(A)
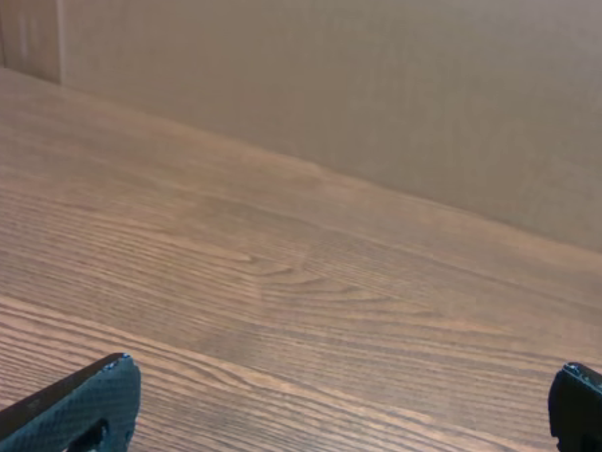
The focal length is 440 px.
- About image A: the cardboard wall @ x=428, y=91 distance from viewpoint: 0.541 m
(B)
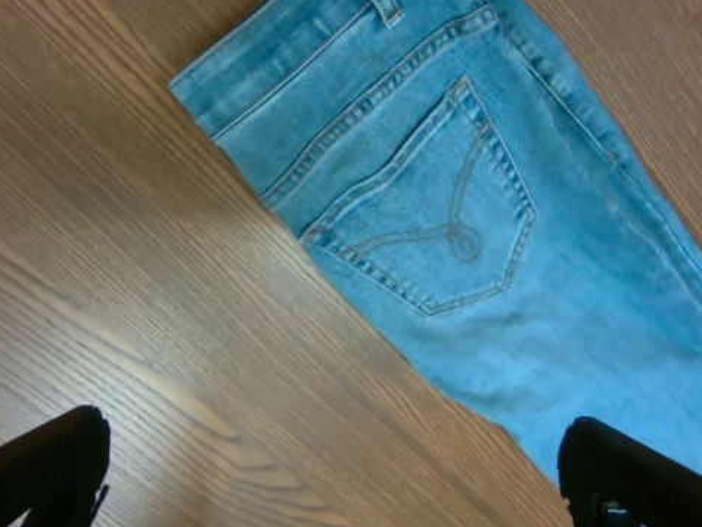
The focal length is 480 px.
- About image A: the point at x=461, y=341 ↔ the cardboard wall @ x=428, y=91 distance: 0.324 m
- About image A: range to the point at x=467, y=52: 0.509 m
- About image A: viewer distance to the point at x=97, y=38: 0.602 m
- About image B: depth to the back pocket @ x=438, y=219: 0.320 m
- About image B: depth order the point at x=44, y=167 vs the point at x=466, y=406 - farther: the point at x=466, y=406
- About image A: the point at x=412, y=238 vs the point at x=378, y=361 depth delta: 0.174 m
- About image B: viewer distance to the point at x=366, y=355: 0.372 m
